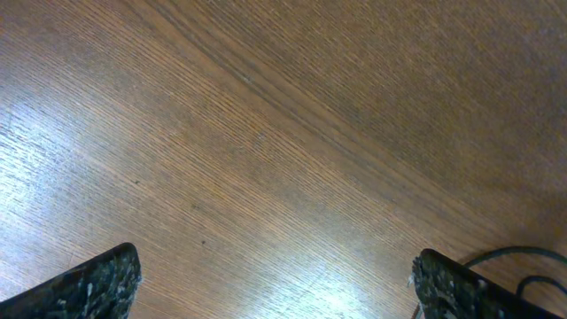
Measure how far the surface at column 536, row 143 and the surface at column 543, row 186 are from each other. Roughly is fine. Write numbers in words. Thirty-nine millimetres.
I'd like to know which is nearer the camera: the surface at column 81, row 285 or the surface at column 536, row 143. The surface at column 81, row 285.
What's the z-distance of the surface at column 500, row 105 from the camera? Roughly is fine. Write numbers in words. Two hundred nine millimetres.
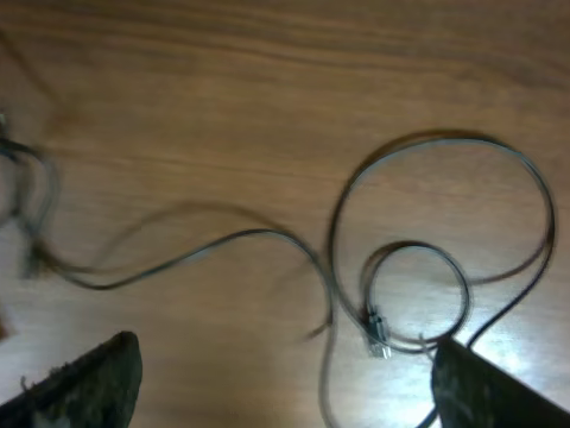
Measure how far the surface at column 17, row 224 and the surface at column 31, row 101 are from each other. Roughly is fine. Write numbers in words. Eighty-five millimetres.
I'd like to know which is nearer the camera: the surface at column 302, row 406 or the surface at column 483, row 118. The surface at column 483, row 118.
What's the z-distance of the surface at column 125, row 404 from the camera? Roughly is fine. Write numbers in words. Eighty-six millimetres.
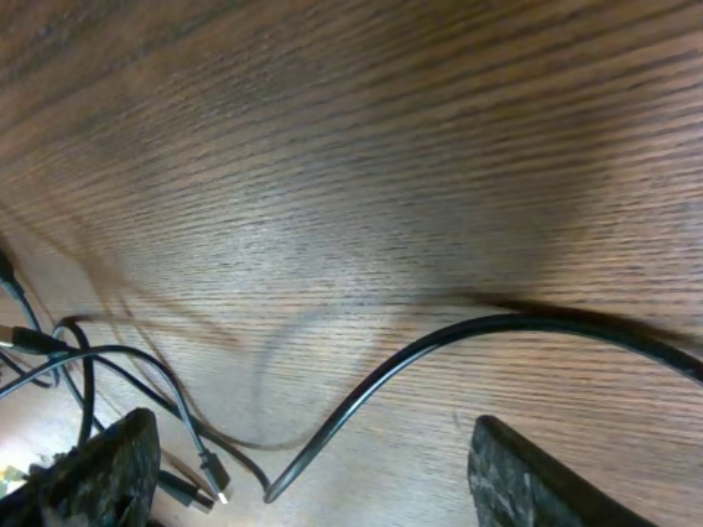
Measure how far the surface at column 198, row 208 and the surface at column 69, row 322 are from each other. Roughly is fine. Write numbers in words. One hundred forty-three millimetres.
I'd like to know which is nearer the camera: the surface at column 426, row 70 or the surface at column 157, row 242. The surface at column 426, row 70.
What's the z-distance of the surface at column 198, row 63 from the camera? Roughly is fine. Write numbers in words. Ninety-eight millimetres.
